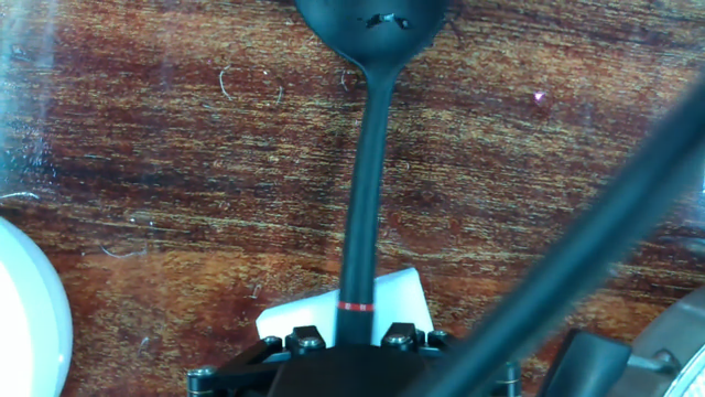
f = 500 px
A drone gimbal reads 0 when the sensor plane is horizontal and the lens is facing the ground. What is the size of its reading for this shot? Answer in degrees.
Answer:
1°
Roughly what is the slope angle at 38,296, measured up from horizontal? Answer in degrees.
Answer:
89°
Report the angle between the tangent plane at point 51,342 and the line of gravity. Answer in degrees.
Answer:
5°
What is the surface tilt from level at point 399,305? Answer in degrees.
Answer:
8°
